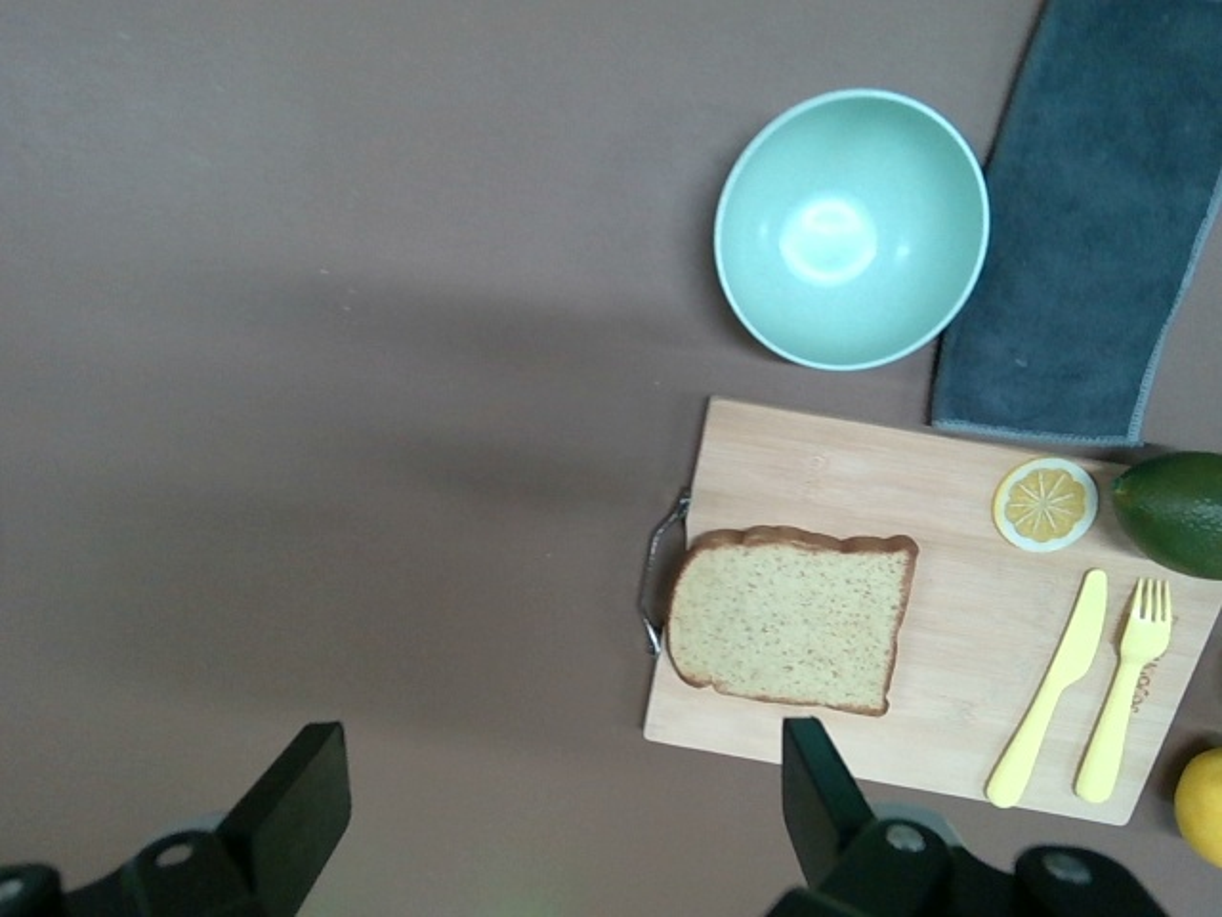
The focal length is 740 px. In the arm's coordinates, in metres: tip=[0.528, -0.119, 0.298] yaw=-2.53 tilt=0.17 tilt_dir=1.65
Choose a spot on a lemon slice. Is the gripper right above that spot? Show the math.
Lemon slice: pixel (1045, 505)
Spot straight below the gripper: (634, 431)
Gap right in the image ~ 0.243 m
Gap up in the image ~ -0.041 m
Image right, in the arm's axes = (cos(yaw), sin(yaw)) = (cos(-2.53), sin(-2.53)) = (-0.819, -0.574)
Image up, in the arm's axes = (-sin(yaw), cos(yaw)) = (0.574, -0.819)
Move = gap right * image right + gap up * image up = 0.243 * (-0.819, -0.574) + (-0.041) * (0.574, -0.819) = (-0.223, -0.106) m
Target = tip + move = (0.528, -0.119) + (-0.223, -0.106) = (0.305, -0.225) m
Length of the move = sqrt((-0.223)**2 + (-0.106)**2) = 0.247 m
Lined up (within 0.02 m)? 0.247 >= 0.02, so no
